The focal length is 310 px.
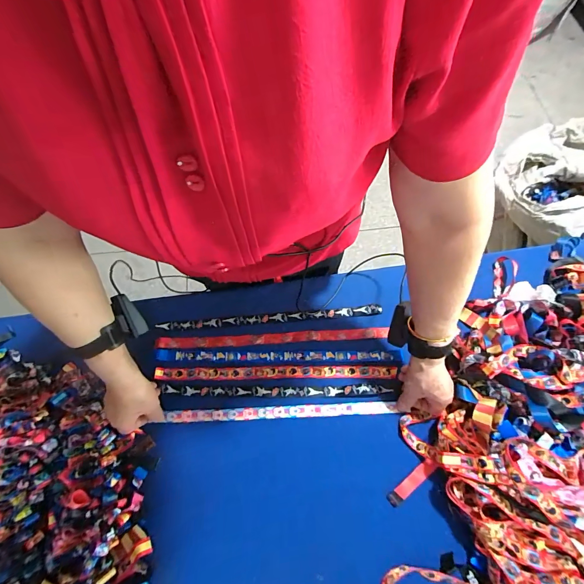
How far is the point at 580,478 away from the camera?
44.7cm

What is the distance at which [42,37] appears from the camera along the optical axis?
14.1cm

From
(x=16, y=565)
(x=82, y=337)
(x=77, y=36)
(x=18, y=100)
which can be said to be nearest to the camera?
(x=77, y=36)

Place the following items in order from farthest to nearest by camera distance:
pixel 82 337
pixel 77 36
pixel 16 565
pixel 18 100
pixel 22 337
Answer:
pixel 22 337 → pixel 16 565 → pixel 82 337 → pixel 18 100 → pixel 77 36

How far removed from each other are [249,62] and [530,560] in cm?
63.9

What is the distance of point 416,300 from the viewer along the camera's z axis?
421mm

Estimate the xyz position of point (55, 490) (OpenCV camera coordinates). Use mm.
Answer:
(-383, 321, 501)

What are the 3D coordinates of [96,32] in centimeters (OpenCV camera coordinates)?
(-8.7, -11.5, 13.8)

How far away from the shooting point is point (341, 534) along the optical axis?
573 mm

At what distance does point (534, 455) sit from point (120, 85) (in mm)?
622

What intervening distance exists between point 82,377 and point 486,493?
701mm

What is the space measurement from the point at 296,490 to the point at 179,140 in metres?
0.658

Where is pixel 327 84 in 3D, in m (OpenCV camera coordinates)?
(0.019, -0.111, 0.165)

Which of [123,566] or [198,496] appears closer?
[123,566]

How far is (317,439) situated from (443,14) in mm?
694

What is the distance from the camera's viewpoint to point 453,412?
19.89 inches

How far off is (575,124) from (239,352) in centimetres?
182.0

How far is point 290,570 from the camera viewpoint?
0.541 m

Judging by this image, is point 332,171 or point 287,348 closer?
point 332,171

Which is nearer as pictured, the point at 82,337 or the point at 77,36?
the point at 77,36

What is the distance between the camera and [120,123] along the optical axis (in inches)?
6.68

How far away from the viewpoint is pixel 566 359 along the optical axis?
490mm

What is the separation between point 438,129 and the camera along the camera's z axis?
0.737 feet
